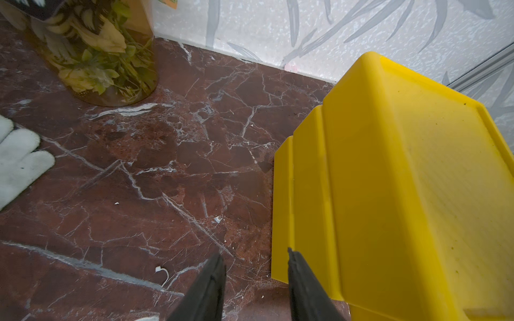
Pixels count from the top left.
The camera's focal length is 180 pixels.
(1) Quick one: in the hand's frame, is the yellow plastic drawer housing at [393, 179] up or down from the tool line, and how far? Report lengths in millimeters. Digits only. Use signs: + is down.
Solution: -21
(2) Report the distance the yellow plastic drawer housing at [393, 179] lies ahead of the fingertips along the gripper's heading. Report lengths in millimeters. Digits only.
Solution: 41
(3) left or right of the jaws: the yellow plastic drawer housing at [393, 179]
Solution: right
